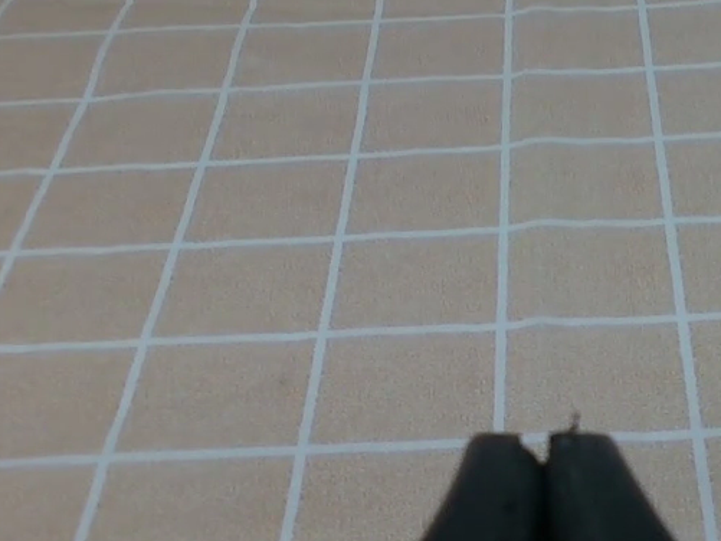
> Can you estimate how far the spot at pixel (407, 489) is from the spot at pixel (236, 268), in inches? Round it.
That's roughly 4 in.
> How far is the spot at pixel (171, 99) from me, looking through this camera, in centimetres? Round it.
The spot at pixel (171, 99) sits about 44 cm away.
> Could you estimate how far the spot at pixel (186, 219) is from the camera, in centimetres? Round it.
The spot at pixel (186, 219) sits about 39 cm away.
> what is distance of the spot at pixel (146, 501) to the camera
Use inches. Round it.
The camera is 12 in from the spot at pixel (146, 501).
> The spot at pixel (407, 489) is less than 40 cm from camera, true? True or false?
True
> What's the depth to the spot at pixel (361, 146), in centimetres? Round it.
I'd estimate 41 cm.
